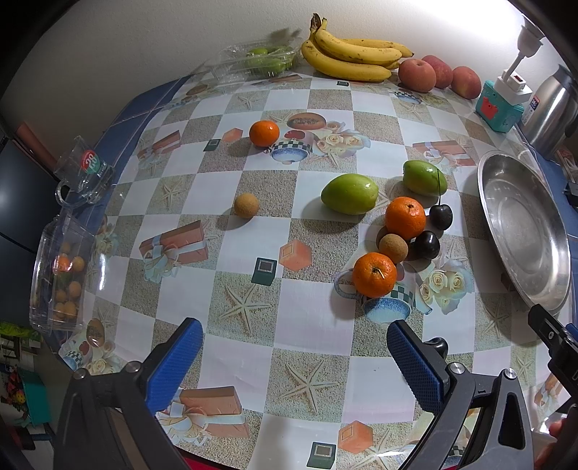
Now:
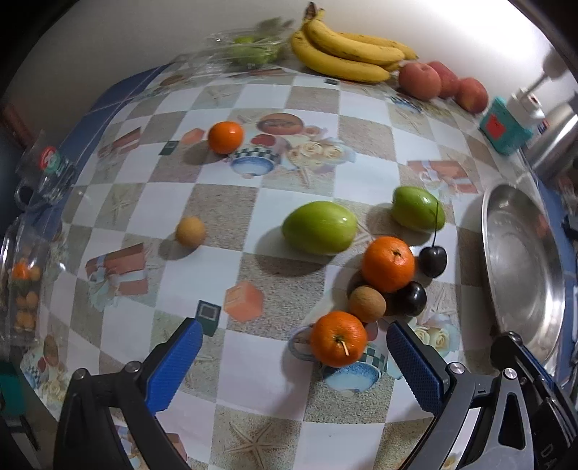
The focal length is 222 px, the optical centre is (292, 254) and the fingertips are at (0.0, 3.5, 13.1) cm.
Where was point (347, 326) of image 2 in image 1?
[380, 260]
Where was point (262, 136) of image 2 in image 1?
[293, 131]
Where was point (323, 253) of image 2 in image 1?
[355, 213]
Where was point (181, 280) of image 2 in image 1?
[239, 244]
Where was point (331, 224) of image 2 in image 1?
[359, 187]
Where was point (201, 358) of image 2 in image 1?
[260, 306]
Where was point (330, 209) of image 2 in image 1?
[356, 178]
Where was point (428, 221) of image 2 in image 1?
[433, 186]
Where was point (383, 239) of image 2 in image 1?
[399, 198]
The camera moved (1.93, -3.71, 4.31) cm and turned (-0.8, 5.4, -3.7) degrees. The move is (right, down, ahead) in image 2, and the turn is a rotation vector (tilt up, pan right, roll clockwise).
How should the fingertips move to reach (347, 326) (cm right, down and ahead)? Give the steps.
Match in image 1: (380, 260)
Lens distortion: small
Corrected for the turn = (380, 260) rotated by (0.8, -5.4, 3.7) degrees = (356, 262)
Parallax in y = 262 - 326 = -64 px
Pixels from centre = 262 - 254 = 8 px
Depth = (focal length * move down - pixels from centre * move ahead) / parallax = (222 * (-3.71) - 8 * 4.31) / (-64) = (-823.62 - 34.48) / (-64) = -858.1 / (-64) = 13.4 cm
Right of the camera ≈ 3.5 cm
Down from the camera ≈ 4.6 cm
From the fingertips = (right, down, depth) - fingertips = (3.5, 4.6, 13.4) - (0.0, 3.5, 13.1) = (3.5, 1.1, 0.3) cm
Between the fingers? maybe
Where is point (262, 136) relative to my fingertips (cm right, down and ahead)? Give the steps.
Match in image 1: (293, 131)
Lens distortion: too large to triangulate
Depth by eye ≈ 21.1 cm
Right of the camera ≈ -3.2 cm
Down from the camera ≈ -12.6 cm
From the fingertips = (right, down, depth) - fingertips = (-3.2, -12.6, 21.1) - (0.0, 3.5, 13.1) = (-3.2, -16.1, 8.0) cm
Between the fingers? no
